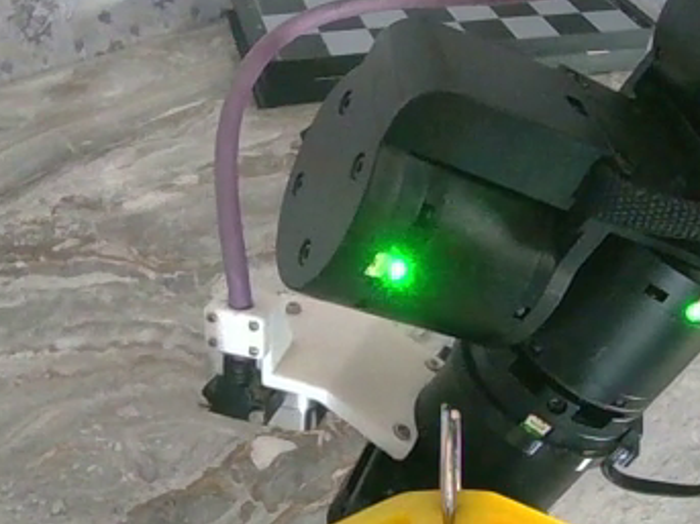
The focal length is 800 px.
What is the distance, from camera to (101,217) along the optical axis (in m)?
0.533

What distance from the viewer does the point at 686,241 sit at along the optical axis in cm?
17.6

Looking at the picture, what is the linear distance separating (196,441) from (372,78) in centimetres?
26.9

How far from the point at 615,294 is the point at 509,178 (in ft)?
0.140

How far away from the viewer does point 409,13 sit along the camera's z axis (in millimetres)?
682

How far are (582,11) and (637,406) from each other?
57.0 cm

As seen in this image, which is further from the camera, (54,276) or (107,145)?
(107,145)

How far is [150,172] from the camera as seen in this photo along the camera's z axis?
571mm

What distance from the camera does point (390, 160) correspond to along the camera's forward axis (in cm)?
16.6

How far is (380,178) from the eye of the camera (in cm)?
16.7

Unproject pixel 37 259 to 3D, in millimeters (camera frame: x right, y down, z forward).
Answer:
(-186, -2, 502)

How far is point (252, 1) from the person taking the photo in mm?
693

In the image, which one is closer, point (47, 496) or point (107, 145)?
point (47, 496)

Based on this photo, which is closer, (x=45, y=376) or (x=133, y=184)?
(x=45, y=376)

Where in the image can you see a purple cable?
(229, 145)

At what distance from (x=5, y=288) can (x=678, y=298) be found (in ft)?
1.337

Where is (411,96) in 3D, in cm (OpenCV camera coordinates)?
(1.2, -3.3, 16.0)

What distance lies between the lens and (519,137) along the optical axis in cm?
16.6
